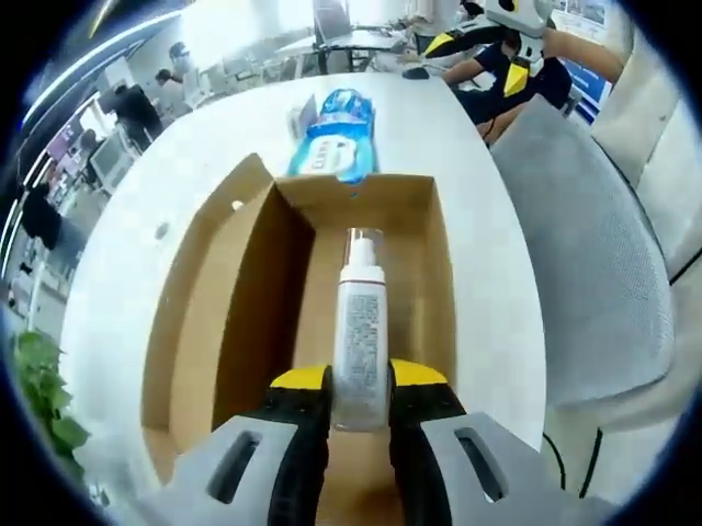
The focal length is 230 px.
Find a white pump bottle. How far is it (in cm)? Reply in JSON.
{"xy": [360, 334], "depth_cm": 11.4}
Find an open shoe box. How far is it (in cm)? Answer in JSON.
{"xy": [255, 274], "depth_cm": 17.9}
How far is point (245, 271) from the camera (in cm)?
16.7
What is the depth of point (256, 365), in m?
0.17
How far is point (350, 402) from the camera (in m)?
0.10
